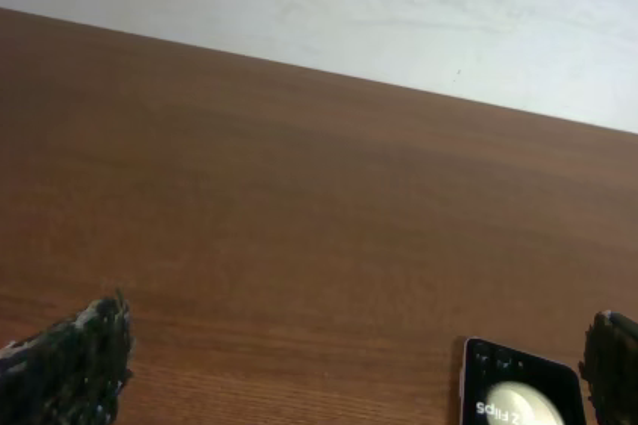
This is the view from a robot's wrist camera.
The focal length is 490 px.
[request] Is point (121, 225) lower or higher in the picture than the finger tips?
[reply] Point (121, 225) is higher in the picture.
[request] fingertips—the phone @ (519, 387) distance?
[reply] 23.3 cm, roughly.
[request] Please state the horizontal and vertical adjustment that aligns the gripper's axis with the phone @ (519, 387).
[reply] You'd move 9.0 cm right and 17.3 cm down.
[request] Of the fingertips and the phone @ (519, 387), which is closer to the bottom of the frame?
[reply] The phone @ (519, 387) is closer to the bottom edge than the fingertips.
